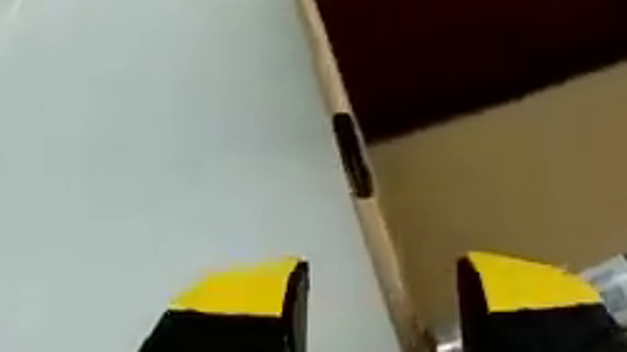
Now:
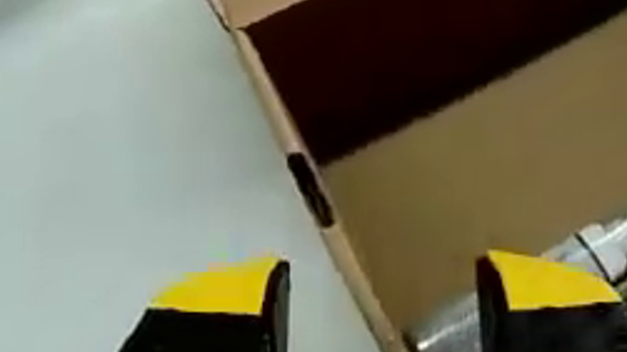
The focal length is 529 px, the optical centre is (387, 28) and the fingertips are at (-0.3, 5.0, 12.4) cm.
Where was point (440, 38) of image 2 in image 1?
[508, 29]
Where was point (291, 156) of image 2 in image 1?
[337, 115]
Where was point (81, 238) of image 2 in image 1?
[108, 185]
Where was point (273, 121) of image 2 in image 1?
[323, 78]
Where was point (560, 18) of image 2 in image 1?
out of view
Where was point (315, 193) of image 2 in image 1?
[357, 162]
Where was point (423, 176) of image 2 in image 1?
[468, 170]
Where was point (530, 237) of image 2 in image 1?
[575, 251]
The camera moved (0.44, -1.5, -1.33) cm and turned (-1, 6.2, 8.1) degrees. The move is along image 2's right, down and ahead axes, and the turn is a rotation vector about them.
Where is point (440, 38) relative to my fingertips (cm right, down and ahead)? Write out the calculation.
Match in image 1: (508, 29)
Lens distortion: small
With the camera's turn undone = (508, 29) rotated by (1, -6.2, -8.1) degrees = (448, 7)
Disparity in y = 7 − 38 = -31 px
Pixels from centre = 7 − 28 = -21 px
Depth = (focal length × move down − pixels from centre × move ahead) ÷ disparity = (529 × (-1.5) − (-21) × (-1.33)) ÷ (-31) = (-793.5 − 27.93) ÷ (-31) = -821.43 ÷ (-31) = 26.5 cm
Right of the camera = (x − centre x) × depth ÷ focal length = (440 − 387) × 26.5 ÷ 529 = 2.7 cm
Down from the camera = (y − centre y) × depth ÷ focal length = (38 − 28) × 26.5 ÷ 529 = 0.5 cm
From the fingertips = (right, down, depth) − fingertips = (2.7, 0.5, 26.5) − (-0.3, 5.0, 12.4) = (3.0, -4.5, 14.1) cm
Between the fingers? no
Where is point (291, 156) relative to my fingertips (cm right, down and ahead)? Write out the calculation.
Match in image 1: (337, 115)
Lens distortion: too large to triangulate
Depth ≈ 16.8 cm
Right of the camera ≈ -3.2 cm
Down from the camera ≈ 4.2 cm
From the fingertips = (right, down, depth) − fingertips = (-3.2, 4.2, 16.8) − (-0.3, 5.0, 12.4) = (-2.9, -0.8, 4.4) cm
Between the fingers? no
